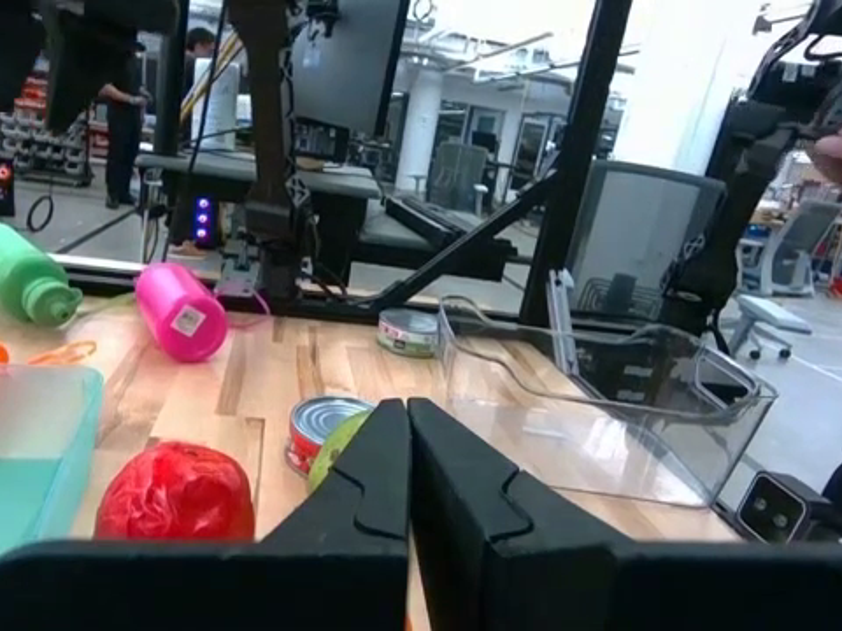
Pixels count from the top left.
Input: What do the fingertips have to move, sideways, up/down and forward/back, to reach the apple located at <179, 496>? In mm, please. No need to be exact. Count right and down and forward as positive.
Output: (-96, 119, 133)
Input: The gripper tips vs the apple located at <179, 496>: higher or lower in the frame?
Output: higher
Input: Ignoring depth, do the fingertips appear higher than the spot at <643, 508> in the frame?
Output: yes
